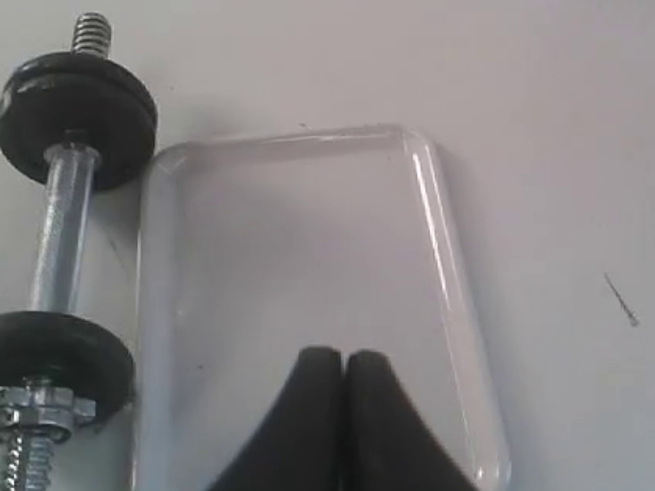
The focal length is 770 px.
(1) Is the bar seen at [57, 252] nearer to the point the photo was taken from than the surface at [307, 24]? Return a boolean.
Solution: True
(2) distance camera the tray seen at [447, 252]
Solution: 49.0 centimetres
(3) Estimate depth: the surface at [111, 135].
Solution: 47.6 centimetres
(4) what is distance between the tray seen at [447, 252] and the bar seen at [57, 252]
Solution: 23.4 centimetres
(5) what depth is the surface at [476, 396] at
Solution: 44.4 centimetres
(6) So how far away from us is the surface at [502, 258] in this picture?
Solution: 49.0 centimetres
